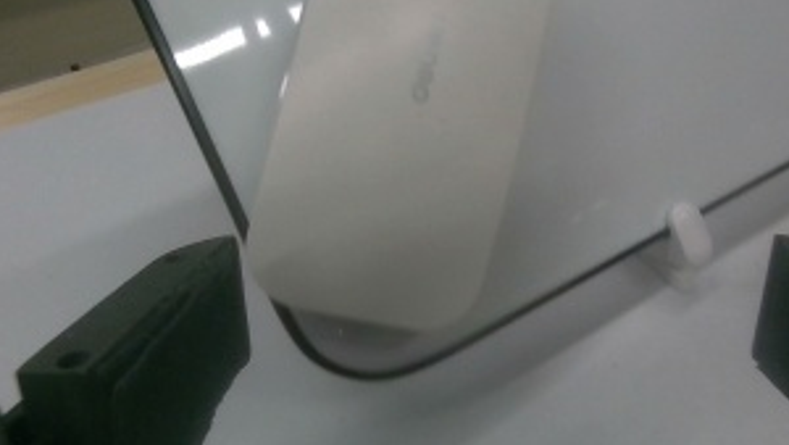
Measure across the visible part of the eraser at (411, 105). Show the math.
Actual span ≈ 6.6 cm
Edge pixels: (286, 74), (521, 133)
Span in the image = √((521 - 286)² + (133 - 74)²) = 242 px
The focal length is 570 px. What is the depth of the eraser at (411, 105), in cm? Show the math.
Distance = focal length × actual span / span in the image = 570 × 6.6 / 242 = 15.5 cm
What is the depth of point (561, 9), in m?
0.182
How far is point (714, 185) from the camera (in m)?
0.210
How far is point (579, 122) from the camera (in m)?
0.188
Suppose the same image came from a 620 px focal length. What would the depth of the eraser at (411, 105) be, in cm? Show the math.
Distance = focal length × actual span / span in the image = 620 × 6.6 / 242 = 16.9 cm
